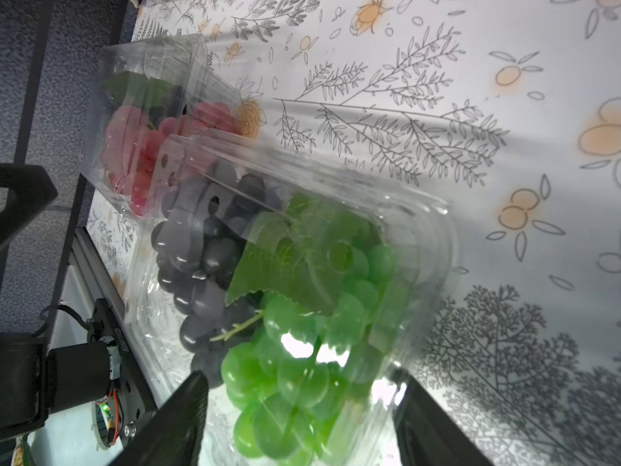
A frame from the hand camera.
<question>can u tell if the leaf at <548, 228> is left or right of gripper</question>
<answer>right</answer>
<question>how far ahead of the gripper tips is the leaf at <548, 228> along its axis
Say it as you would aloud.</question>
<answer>three centimetres</answer>
